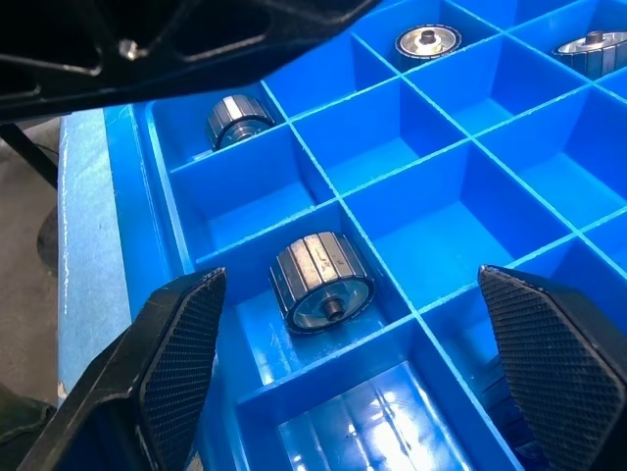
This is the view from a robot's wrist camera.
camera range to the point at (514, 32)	7.2 inches
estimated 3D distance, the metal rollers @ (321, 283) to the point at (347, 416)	1.8 inches
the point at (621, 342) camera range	2.5 inches
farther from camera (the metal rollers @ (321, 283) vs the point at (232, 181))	the point at (232, 181)
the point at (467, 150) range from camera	5.9 inches
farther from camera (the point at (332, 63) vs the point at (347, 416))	the point at (332, 63)
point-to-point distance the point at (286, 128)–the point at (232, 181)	1.4 inches
